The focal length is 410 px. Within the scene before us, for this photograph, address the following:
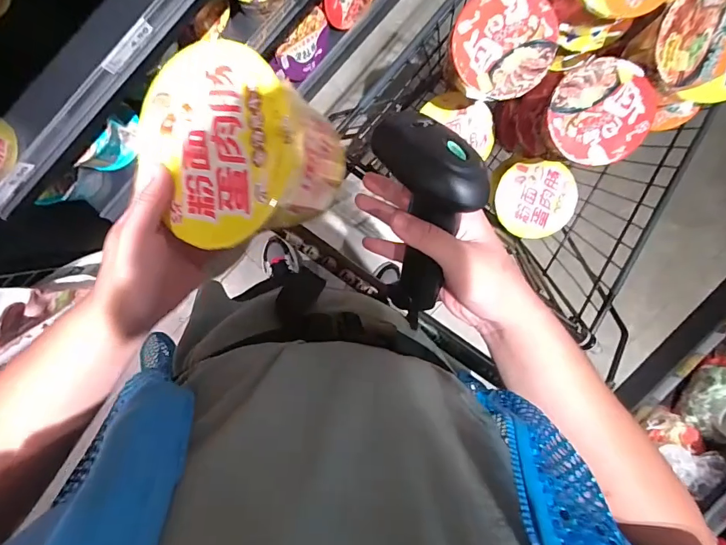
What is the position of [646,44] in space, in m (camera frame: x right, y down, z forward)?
(0.381, -0.305, 0.553)

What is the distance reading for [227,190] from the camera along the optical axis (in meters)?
0.306

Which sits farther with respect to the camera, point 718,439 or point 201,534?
point 718,439

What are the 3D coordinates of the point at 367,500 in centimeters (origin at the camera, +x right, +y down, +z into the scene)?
(0.2, 11.3, 20.4)

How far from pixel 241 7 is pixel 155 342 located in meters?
0.720

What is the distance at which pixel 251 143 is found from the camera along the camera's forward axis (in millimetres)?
292

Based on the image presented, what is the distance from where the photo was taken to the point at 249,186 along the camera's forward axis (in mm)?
297

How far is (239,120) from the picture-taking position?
0.293 metres

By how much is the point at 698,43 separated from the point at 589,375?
456 mm

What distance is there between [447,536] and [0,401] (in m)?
0.306

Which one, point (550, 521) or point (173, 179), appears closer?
point (550, 521)

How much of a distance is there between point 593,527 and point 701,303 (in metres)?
1.601

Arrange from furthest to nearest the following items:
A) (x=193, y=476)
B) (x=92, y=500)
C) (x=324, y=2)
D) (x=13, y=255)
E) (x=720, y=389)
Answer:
(x=720, y=389)
(x=324, y=2)
(x=13, y=255)
(x=193, y=476)
(x=92, y=500)

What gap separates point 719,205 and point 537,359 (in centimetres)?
151.3

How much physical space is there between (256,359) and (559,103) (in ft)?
1.672

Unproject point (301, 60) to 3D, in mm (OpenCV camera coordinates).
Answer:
(-167, -572, 1112)

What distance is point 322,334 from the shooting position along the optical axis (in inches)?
13.09

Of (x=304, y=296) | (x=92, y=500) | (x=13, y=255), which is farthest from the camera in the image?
(x=13, y=255)

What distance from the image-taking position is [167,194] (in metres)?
0.328

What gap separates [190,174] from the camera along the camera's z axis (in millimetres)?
319

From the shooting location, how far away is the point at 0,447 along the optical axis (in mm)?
279

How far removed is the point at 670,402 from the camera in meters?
1.273
